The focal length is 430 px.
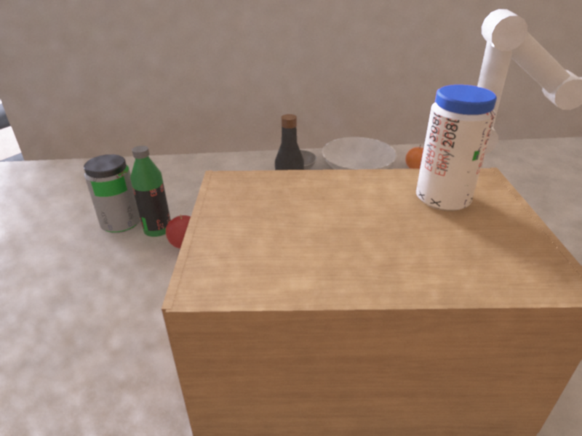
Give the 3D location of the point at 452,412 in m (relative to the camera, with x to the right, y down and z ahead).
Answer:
(0.191, 0.231, 0.513)

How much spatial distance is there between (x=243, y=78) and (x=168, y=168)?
1.220ft

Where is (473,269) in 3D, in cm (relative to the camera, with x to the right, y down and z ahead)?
(19.5, 5.5, 46.1)

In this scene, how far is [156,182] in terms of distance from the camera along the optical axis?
2.747ft

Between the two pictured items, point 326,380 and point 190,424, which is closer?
point 326,380

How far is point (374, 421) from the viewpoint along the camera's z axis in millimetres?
522

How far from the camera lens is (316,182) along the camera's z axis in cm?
61.6

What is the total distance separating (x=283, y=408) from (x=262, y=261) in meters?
0.180

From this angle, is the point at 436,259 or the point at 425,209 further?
the point at 425,209

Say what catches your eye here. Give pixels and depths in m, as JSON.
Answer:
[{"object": "bottle", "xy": [149, 193], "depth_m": 0.839}, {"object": "bowl", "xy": [359, 154], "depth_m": 1.180}, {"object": "jar", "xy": [455, 146], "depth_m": 0.499}]

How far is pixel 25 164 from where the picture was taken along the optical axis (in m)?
1.170

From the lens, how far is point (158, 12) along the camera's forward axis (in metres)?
1.174

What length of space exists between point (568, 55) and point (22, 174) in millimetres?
1618

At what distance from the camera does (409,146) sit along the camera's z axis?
1.249m

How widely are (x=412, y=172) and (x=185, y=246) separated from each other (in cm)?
34.8

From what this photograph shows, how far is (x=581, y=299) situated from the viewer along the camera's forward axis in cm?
42.3

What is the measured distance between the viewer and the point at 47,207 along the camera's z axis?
992 millimetres

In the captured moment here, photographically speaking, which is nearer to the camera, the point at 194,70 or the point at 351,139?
the point at 351,139
